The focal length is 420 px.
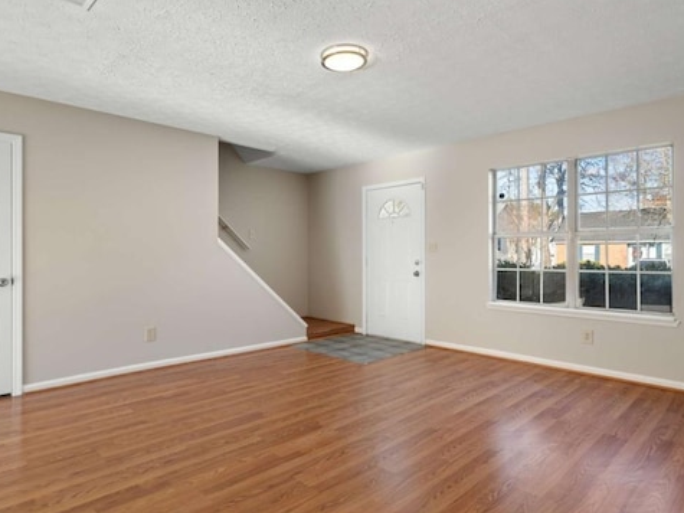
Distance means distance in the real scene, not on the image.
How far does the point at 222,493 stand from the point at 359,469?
723 mm

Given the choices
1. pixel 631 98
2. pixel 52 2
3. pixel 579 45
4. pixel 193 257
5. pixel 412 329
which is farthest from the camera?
pixel 412 329

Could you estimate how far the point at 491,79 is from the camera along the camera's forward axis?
3.36 m

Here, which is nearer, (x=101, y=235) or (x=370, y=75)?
(x=370, y=75)

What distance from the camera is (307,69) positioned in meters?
3.15

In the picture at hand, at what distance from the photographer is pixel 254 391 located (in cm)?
359

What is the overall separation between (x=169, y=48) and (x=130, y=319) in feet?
8.42

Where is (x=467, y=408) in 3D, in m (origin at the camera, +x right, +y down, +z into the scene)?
(0.94, 1.15, 3.21)

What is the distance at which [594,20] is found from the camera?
100 inches

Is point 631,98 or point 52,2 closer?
point 52,2

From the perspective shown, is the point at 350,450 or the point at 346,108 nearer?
the point at 350,450

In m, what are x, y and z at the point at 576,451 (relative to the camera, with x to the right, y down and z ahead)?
(1.38, 1.15, 2.53)

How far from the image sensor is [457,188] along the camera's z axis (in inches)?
203

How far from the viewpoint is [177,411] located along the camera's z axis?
3.10m

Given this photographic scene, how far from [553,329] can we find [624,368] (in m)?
0.67

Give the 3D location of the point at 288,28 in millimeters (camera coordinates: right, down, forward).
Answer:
(-323, -1364, 2576)

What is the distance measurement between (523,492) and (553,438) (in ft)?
2.51

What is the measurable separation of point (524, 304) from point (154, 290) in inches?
154

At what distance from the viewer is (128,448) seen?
8.14 feet

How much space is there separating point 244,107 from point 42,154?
178 centimetres

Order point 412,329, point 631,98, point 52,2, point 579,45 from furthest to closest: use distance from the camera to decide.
point 412,329, point 631,98, point 579,45, point 52,2

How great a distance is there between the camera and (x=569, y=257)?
4.42 m

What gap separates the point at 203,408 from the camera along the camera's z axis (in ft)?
10.4
